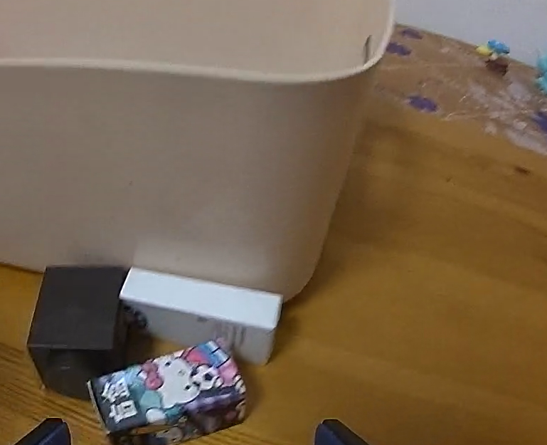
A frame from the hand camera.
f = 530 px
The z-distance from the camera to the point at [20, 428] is 18 cm.
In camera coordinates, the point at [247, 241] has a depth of 19 cm.
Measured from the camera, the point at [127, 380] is 17 cm away.
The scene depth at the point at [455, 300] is 25 cm.
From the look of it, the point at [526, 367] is 23 cm from the camera.
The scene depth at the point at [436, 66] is 46 cm.
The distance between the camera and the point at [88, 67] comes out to 14 cm.
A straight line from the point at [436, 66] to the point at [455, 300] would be 28 cm long.
